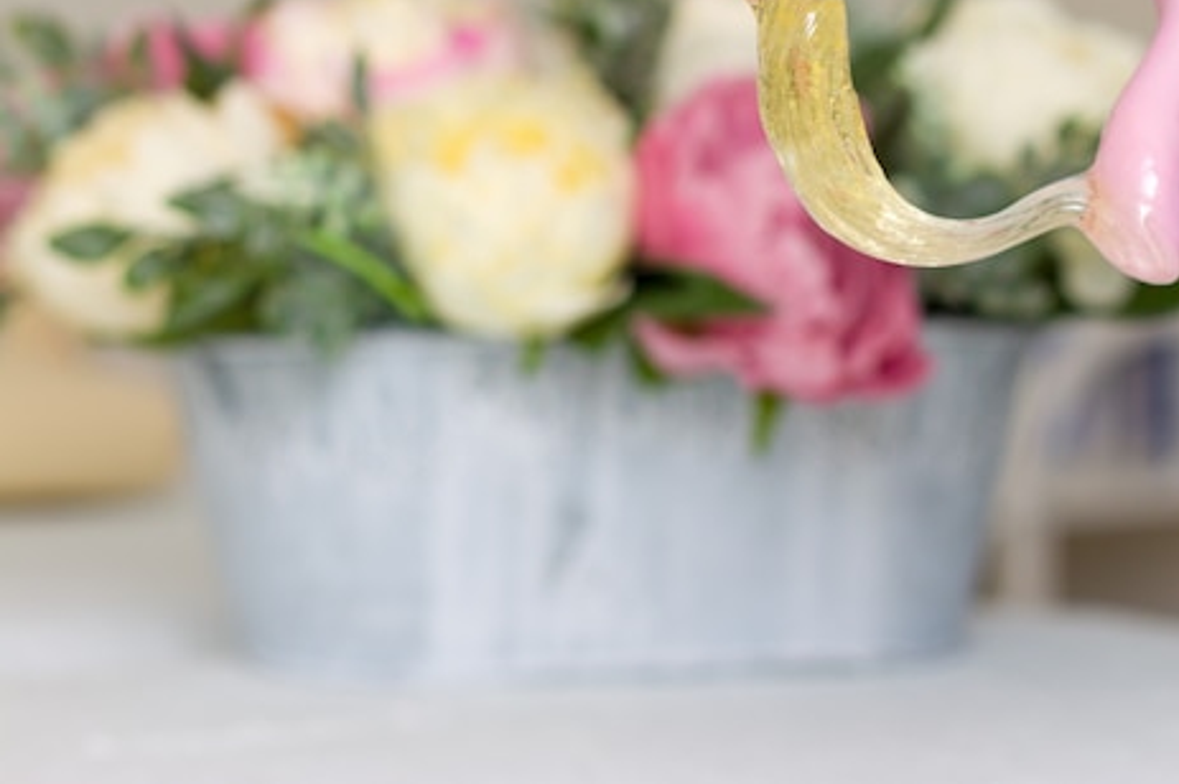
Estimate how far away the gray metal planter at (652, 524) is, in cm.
75.8
